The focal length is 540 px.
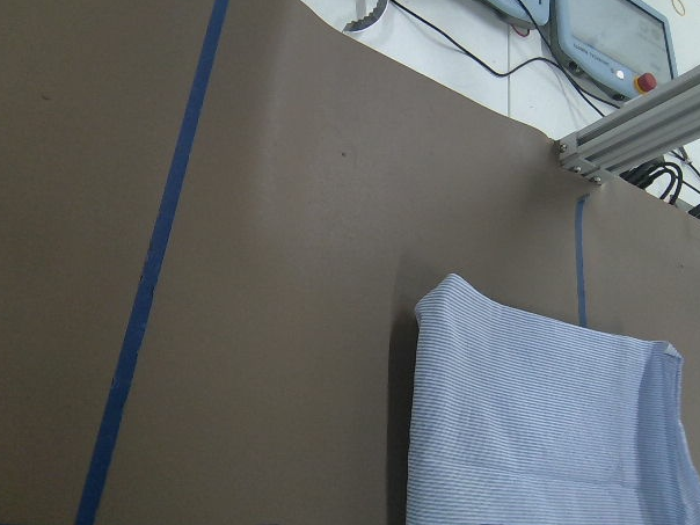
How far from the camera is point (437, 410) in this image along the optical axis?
397 mm

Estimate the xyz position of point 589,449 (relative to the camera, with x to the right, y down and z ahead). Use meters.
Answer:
(0.208, 0.162, 0.471)

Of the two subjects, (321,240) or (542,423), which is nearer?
(321,240)

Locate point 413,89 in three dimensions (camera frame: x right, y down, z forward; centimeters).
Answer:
(5.7, -15.7, 49.1)

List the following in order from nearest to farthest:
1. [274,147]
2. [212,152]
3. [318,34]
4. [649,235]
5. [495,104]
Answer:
[212,152] → [274,147] → [318,34] → [649,235] → [495,104]

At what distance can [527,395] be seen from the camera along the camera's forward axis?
17.95 inches

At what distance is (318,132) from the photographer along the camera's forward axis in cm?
42.3

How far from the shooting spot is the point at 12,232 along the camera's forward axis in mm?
297

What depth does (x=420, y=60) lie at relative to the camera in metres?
0.66

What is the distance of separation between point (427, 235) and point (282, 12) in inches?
8.56

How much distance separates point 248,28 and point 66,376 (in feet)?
0.93

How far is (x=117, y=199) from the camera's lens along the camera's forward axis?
331mm

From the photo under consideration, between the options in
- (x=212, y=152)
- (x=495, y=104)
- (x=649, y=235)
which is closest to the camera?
(x=212, y=152)

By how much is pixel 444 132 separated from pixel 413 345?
0.670ft

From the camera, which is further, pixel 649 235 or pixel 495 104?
pixel 495 104

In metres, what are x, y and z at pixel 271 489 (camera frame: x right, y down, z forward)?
(-0.048, 0.140, 0.331)

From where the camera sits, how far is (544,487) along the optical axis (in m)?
0.43

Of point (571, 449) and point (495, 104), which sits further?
point (495, 104)

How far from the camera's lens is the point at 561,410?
18.49 inches

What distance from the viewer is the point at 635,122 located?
1.631ft

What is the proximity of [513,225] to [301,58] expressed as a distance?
0.24 meters

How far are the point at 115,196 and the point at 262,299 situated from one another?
11.3 centimetres

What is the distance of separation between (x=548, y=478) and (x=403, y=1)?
565mm
